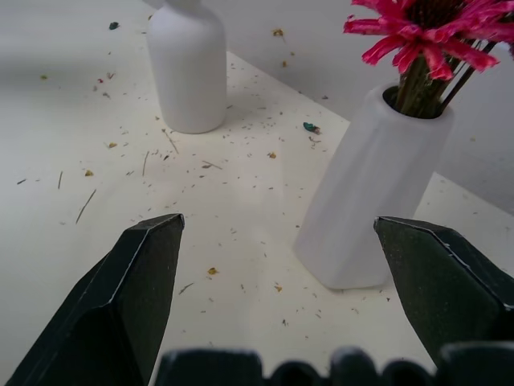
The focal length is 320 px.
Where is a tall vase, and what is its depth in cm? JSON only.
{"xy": [382, 165], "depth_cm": 16.6}
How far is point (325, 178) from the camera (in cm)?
20.7
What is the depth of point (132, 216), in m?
0.274
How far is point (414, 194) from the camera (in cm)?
17.4
